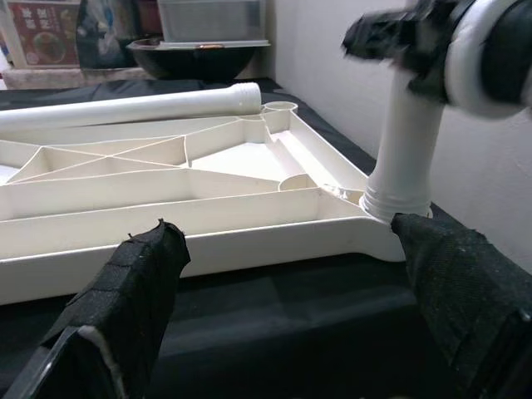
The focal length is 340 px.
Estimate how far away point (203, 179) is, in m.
0.315
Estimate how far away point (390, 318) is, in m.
0.219
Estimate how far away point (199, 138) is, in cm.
43.2
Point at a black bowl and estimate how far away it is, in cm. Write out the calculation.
Position in the image: (213, 62)
Edges: (134, 57), (245, 65)
Size in the image = √((245 − 134)² + (65 − 57)²) = 111 px
Real size ≈ 29.7 cm
Distance from the camera = focal length × real size ÷ size in the image = 340 × 29.7 ÷ 111 = 91.0 cm
